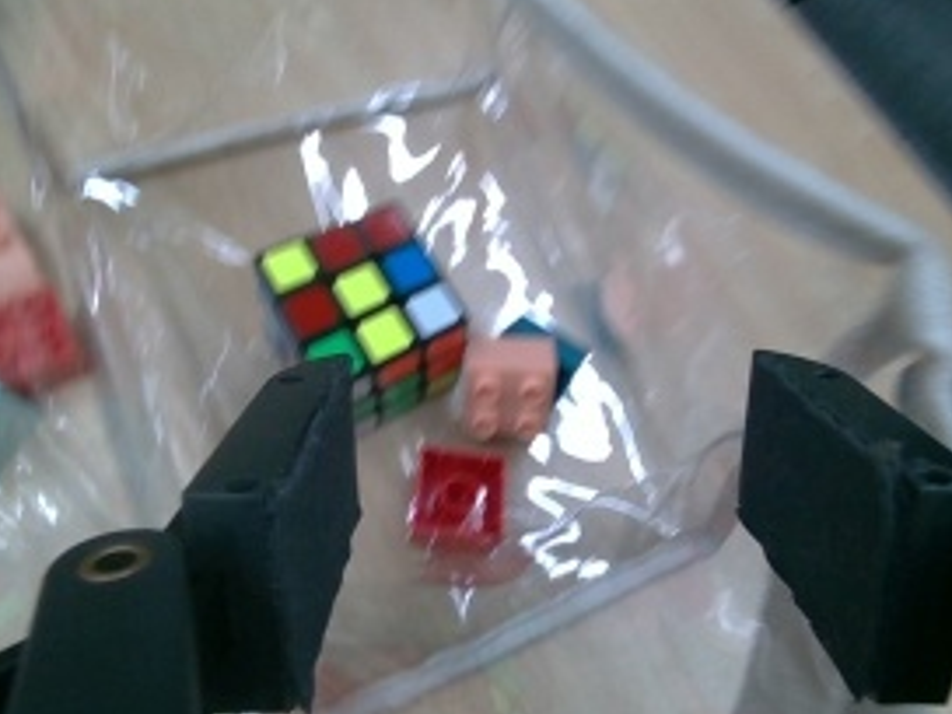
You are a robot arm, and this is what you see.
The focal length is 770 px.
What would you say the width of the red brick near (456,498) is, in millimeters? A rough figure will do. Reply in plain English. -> The physical width of the red brick near (456,498) comes out to 32 millimetres.
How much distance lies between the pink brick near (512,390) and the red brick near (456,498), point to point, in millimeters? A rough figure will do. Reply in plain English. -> Between the pink brick near (512,390) and the red brick near (456,498), the distance is 44 millimetres.
